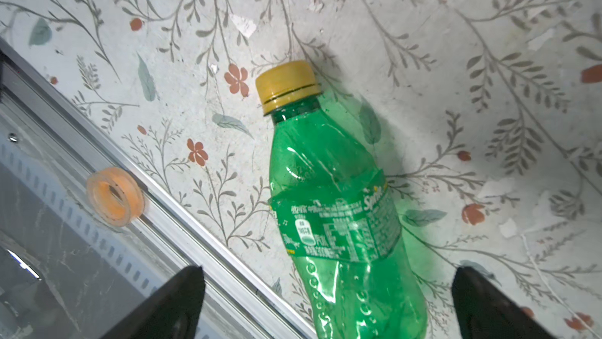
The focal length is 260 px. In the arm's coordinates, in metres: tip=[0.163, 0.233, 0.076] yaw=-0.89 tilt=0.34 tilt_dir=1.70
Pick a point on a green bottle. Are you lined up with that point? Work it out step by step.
Green bottle: at (341, 219)
Spot straight below the gripper: (341, 238)
Offset right in the image: about 0.000 m
Offset up in the image: about 0.009 m
Image right, in the arm's axes = (cos(yaw), sin(yaw)) = (cos(-0.89), sin(-0.89)) = (0.629, -0.777)
Image up, in the arm's axes = (-sin(yaw), cos(yaw)) = (0.777, 0.629)
Move = offset right * image right + offset up * image up = 0.000 * (0.629, -0.777) + 0.009 * (0.777, 0.629) = (0.007, 0.006) m
Goal = tip + move = (0.163, 0.233) + (0.007, 0.006) = (0.170, 0.239) m
Distance to move = sqrt(0.007^2 + 0.006^2) = 0.009 m
Lined up (within 0.02 m)? 0.009 < 0.02, so yes
